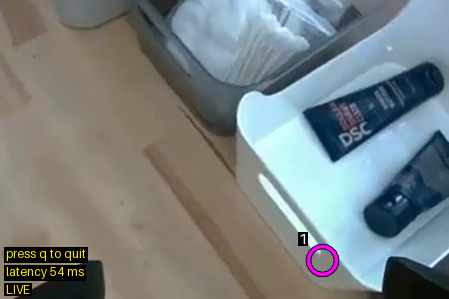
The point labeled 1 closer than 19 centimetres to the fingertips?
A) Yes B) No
A
